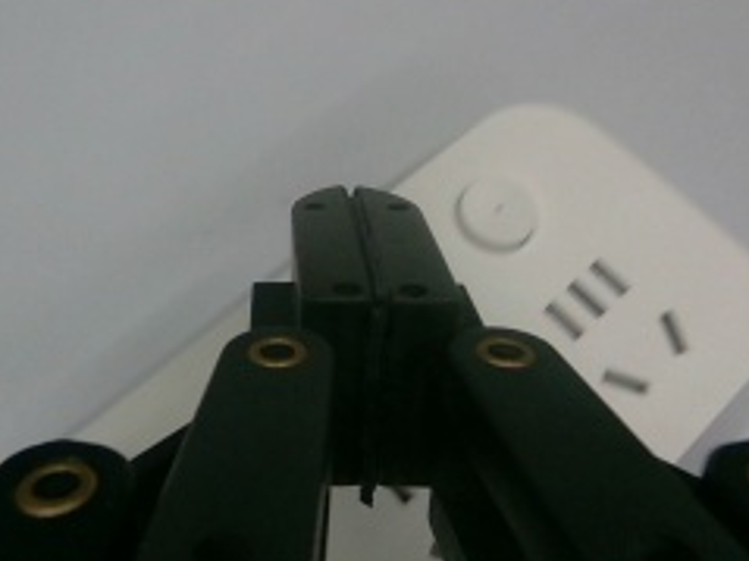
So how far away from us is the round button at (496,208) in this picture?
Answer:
5.1 in
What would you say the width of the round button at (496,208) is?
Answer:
0.6 in
